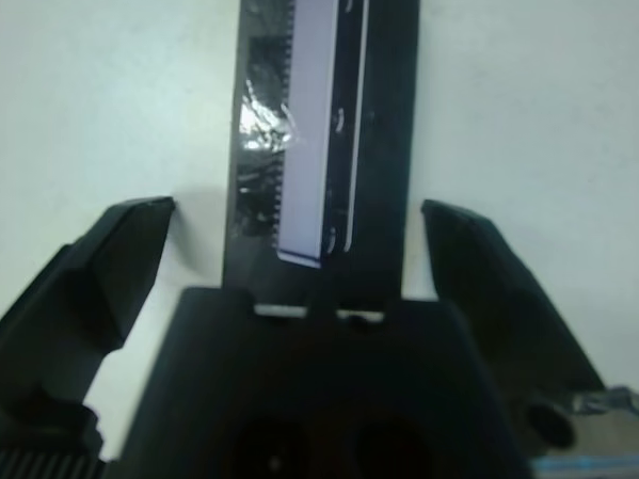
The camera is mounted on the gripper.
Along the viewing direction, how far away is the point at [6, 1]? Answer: 10.8cm
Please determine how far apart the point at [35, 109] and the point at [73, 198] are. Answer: 3.7cm
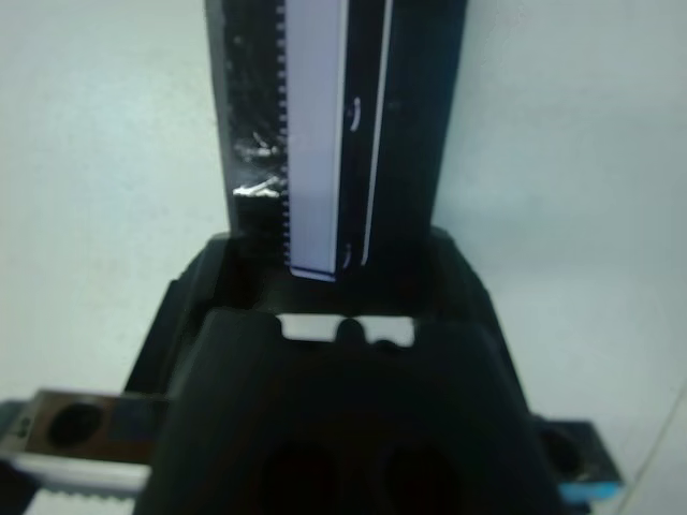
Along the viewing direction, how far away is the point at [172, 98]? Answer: 9.9cm
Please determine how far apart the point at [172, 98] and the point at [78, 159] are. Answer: 3.7cm
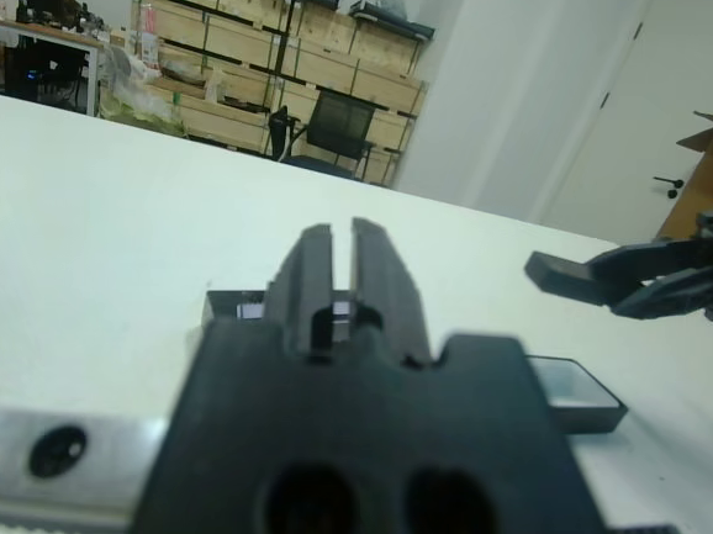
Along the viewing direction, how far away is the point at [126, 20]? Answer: 277.9cm
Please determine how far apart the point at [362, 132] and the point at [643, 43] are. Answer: 197.2cm
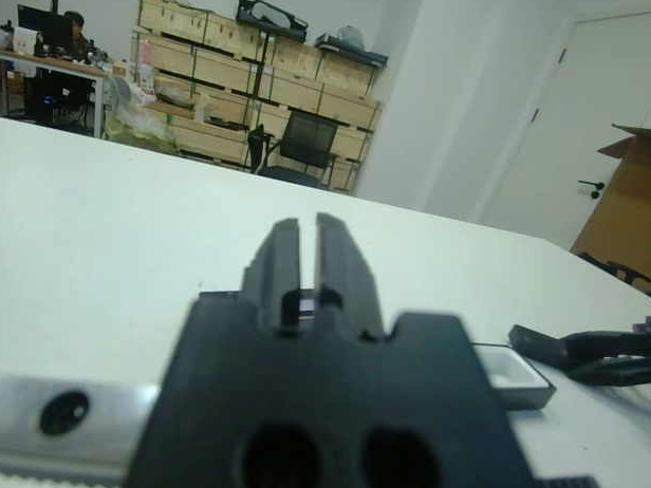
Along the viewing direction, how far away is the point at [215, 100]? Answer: 279.7cm
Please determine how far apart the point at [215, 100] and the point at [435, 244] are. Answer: 284.7cm
